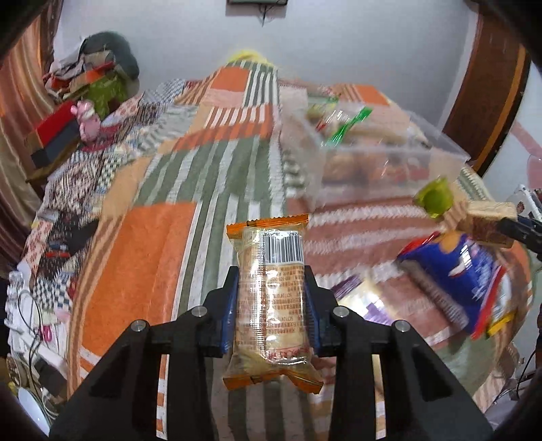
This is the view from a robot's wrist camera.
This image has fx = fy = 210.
Prompt: Calculate the distance from point (166,178) to the purple-labelled packet at pixel (365,302). Tell me briefly.
Response: Somewhere around 10.7 inches.

Prompt: does the camera sit more than 5 inches from point (352,179)
(yes/no)
Response: yes

Prompt: What depth does the camera see the purple-labelled packet at pixel (365,302) at? Tell me briefly.
Response: 5.1 inches, roughly.

Prompt: Say the depth of point (278,49). Answer in a sentence.
Response: I'd say 44.9 inches.

